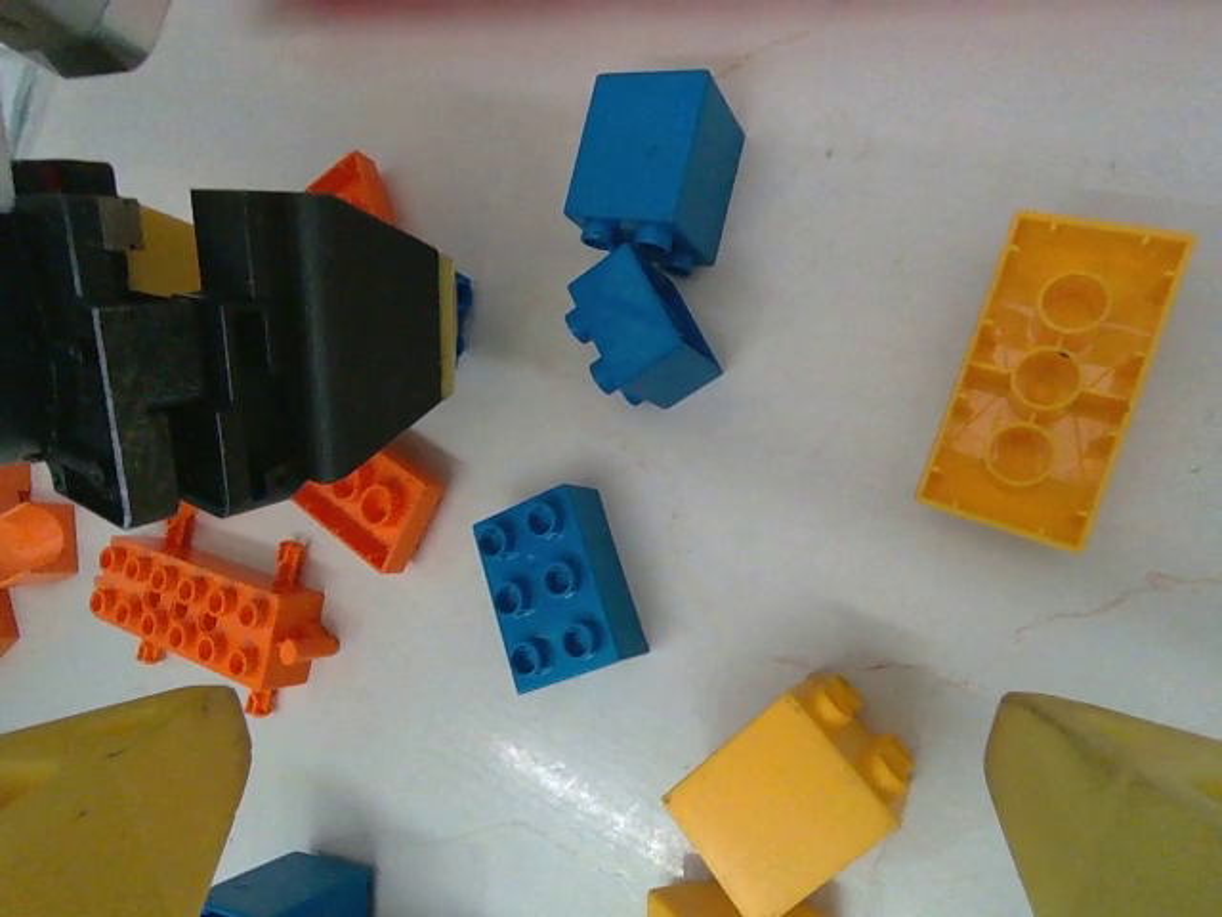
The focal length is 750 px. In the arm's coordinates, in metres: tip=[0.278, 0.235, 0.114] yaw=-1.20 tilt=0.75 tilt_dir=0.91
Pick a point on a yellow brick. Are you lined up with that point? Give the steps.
Yellow brick: at (804, 791)
Spot straight below the gripper: (793, 655)
Gap right in the picture ≈ 0.009 m
Gap up in the picture ≈ -0.023 m
Picture right, in the arm's axes = (cos(yaw), sin(yaw)) = (cos(-1.20), sin(-1.20)) = (0.362, -0.932)
Picture up, in the arm's axes = (-sin(yaw), cos(yaw)) = (0.932, 0.362)
Move = gap right × picture right + gap up × picture up = 0.009 × (0.362, -0.932) + (-0.023) × (0.932, 0.362) = (-0.018, -0.017) m
Target = tip + move = (0.278, 0.235) + (-0.018, -0.017) = (0.260, 0.218) m
Length of the move = √((-0.018)² + (-0.017)²) = 0.025 m
Lined up (within 0.02 m)? 0.025 ≥ 0.02, so no
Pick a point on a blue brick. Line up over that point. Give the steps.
Blue brick: at (562, 600)
Spot straight below the gripper: (793, 655)
Gap right in the picture ≈ -0.054 m
Gap up in the picture ≈ 0.013 m
Picture right, in the arm's axes = (cos(yaw), sin(yaw)) = (cos(-1.20), sin(-1.20)) = (0.362, -0.932)
Picture up, in the arm's axes = (-sin(yaw), cos(yaw)) = (0.932, 0.362)
Move = gap right × picture right + gap up × picture up = -0.054 × (0.362, -0.932) + 0.013 × (0.932, 0.362) = (-0.007, 0.055) m
Target = tip + move = (0.278, 0.235) + (-0.007, 0.055) = (0.271, 0.290) m
Length of the move = √((-0.007)² + 0.055²) = 0.055 m
Lined up to begin with (within 0.02 m)? 0.055 ≥ 0.02, so no
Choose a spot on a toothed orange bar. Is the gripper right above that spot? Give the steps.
Toothed orange bar: at (249, 625)
Spot straight below the gripper: (793, 655)
Gap right in the picture ≈ -0.167 m
Gap up in the picture ≈ 0.003 m
Picture right, in the arm's axes = (cos(yaw), sin(yaw)) = (cos(-1.20), sin(-1.20)) = (0.362, -0.932)
Picture up, in the arm's axes = (-sin(yaw), cos(yaw)) = (0.932, 0.362)
Move = gap right × picture right + gap up × picture up = -0.167 × (0.362, -0.932) + 0.003 × (0.932, 0.362) = (-0.058, 0.157) m
Target = tip + move = (0.278, 0.235) + (-0.058, 0.157) = (0.220, 0.392) m
Length of the move = √((-0.058)² + 0.157²) = 0.167 m
Lined up (within 0.02 m)? 0.167 ≥ 0.02, so no
